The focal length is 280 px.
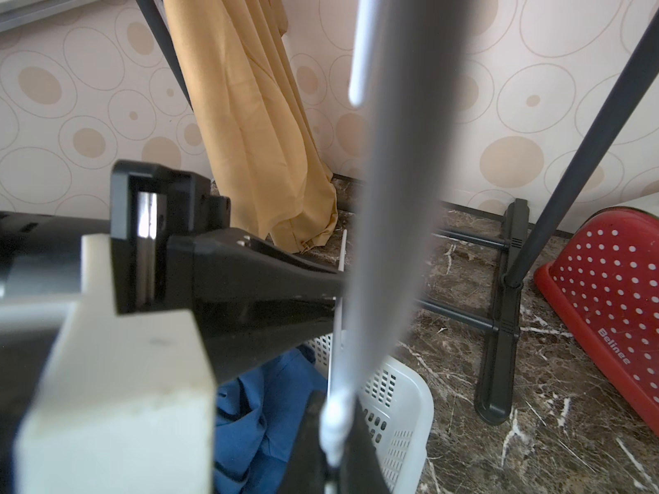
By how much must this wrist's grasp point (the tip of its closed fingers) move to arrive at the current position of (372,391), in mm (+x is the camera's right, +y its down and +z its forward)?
(59, 137, 290)

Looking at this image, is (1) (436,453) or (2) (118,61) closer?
(1) (436,453)

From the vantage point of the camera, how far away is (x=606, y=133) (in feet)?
0.808

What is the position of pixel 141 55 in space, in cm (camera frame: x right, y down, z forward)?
(-43.5, -41.3, 63.9)

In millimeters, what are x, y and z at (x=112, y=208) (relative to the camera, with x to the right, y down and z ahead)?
(-75, -13, 96)

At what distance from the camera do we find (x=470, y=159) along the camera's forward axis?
55.9cm

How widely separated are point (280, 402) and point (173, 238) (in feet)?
0.861

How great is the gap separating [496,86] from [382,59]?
0.535 metres

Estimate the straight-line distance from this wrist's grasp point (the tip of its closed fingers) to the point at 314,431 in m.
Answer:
0.024

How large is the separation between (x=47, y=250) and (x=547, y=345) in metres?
0.549

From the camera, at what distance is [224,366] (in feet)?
0.349

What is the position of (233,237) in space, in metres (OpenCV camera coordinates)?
(-0.044, -0.004, 0.129)

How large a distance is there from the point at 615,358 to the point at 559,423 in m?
0.107

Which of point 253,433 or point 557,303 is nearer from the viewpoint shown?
point 253,433

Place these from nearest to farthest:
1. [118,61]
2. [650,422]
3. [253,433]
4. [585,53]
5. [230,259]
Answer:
[230,259] → [253,433] → [650,422] → [585,53] → [118,61]

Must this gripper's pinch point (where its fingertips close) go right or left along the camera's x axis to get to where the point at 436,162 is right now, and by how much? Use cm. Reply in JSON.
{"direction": "right", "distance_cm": 1.7}

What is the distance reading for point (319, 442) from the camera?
2.71 inches

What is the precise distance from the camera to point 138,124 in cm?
67.6

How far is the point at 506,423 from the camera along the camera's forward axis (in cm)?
36.5

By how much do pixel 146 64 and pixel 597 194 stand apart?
975 millimetres

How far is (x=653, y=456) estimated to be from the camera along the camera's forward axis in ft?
1.061

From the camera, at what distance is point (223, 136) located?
22.6cm

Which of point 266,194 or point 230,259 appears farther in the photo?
point 266,194

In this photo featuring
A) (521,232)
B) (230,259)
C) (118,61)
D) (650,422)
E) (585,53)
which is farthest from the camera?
(118,61)

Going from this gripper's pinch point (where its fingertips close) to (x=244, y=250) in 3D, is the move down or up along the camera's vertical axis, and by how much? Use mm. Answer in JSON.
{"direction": "up", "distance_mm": 49}

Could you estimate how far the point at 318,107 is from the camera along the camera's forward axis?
2.181 feet

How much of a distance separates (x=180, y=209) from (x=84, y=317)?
0.236ft
